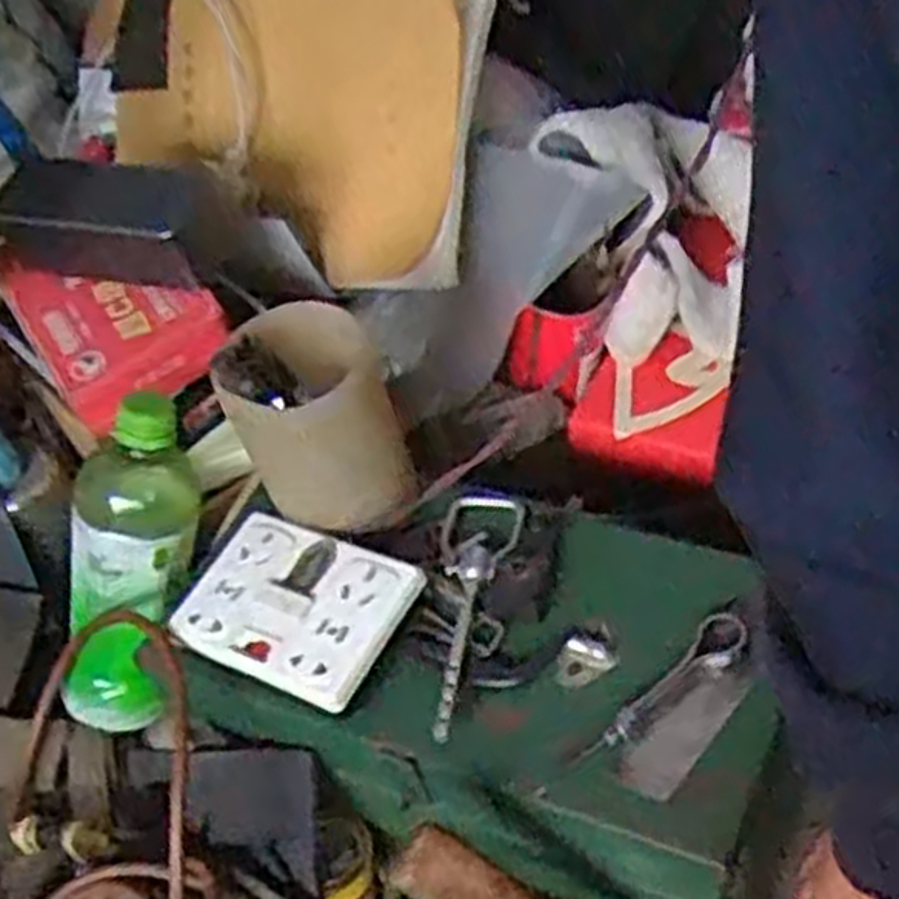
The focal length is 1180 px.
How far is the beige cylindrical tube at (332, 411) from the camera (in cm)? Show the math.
Endpoints: (267, 310), (376, 526)
Actual size ≈ 13.6 cm
Size in pixels = sqrt((376 - 267)^2 + (526 - 310)^2) = 242 px
Distance = focal length * actual size / size in pixels = 1180 * 13.6 / 242 = 66.3 cm
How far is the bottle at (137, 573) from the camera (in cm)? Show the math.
Endpoints: (141, 391), (126, 732)
Actual size ≈ 19.7 cm
Size in pixels = sqrt((141 - 126)^2 + (732 - 391)^2) = 341 px
Distance = focal length * actual size / size in pixels = 1180 * 19.7 / 341 = 68.2 cm
